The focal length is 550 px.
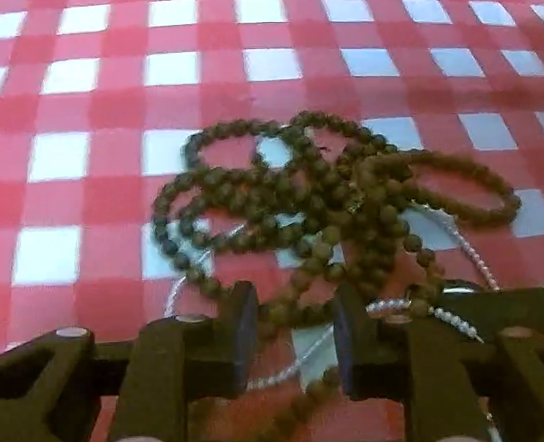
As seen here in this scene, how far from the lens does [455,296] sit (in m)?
0.196

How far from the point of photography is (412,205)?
24.1 cm

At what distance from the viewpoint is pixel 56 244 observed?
216mm

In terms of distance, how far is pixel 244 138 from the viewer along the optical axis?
256mm

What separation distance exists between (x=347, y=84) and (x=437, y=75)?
5.5 centimetres

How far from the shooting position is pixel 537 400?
0.070 m

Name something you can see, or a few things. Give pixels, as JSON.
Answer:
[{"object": "thin white pearl chain", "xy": [465, 243]}]

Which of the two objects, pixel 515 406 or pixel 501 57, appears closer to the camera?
pixel 515 406

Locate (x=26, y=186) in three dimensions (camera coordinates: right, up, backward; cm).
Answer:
(-11.1, 1.4, -23.0)

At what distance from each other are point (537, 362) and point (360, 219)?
0.150 m

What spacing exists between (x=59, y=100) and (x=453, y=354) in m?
0.237

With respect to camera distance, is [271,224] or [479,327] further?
[271,224]

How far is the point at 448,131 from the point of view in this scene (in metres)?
0.268

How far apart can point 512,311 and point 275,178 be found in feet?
0.366

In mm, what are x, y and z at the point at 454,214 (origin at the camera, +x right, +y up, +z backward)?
(82, 2, -237)

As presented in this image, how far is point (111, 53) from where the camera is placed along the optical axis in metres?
0.282

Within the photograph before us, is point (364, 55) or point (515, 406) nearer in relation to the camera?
point (515, 406)

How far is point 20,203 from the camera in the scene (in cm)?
22.5
